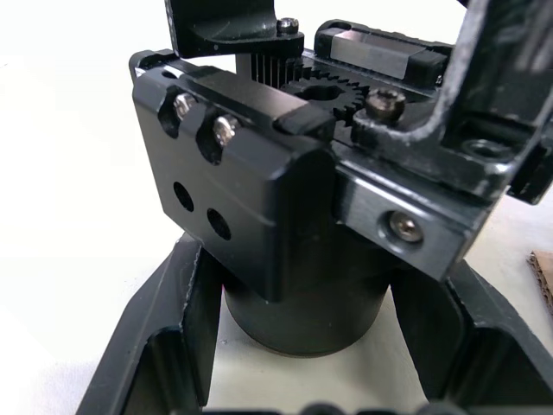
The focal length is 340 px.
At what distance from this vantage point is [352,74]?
6.9cm

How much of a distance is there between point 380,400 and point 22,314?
0.324 feet

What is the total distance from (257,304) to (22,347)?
64 millimetres

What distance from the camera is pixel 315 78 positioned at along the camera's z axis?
6.9 centimetres

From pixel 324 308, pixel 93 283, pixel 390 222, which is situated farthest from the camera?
pixel 93 283

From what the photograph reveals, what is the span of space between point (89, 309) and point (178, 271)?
4.6cm

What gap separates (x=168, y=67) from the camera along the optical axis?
0.063m

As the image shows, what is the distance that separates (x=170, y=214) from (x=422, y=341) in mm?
61

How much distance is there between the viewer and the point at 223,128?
0.174 ft

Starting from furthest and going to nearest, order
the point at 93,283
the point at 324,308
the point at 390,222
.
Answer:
1. the point at 93,283
2. the point at 324,308
3. the point at 390,222

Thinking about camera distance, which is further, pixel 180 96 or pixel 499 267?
pixel 499 267

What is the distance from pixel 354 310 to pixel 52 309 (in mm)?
83

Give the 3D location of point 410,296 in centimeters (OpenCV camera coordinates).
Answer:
(3.1, 2.1, 7.9)

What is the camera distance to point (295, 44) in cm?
7.3

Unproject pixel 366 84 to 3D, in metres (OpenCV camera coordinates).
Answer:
(0.018, -0.024, 0.066)

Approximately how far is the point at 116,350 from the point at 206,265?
0.023 meters

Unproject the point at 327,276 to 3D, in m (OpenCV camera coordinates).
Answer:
(0.009, 0.013, 0.062)

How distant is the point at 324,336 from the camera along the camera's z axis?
0.084m

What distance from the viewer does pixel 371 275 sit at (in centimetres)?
7.1

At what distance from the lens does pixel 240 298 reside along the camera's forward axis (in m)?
0.084

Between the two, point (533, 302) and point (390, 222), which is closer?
point (390, 222)

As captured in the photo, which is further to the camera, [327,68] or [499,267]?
[499,267]

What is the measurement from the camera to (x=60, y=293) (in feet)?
0.320
